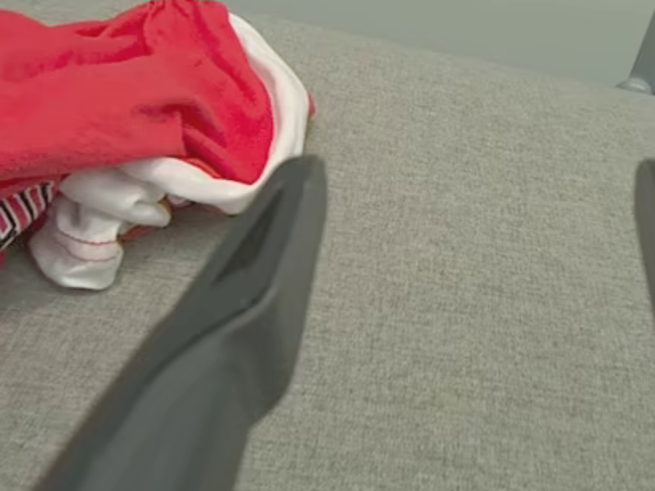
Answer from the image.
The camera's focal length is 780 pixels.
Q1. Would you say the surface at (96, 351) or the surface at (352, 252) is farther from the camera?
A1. surface at (352, 252)

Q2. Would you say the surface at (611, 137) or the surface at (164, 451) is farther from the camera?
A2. surface at (611, 137)

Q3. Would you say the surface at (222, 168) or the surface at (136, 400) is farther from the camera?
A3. surface at (222, 168)

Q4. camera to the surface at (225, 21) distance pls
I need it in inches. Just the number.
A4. 12.9

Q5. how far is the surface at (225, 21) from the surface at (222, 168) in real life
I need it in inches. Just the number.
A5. 3.7

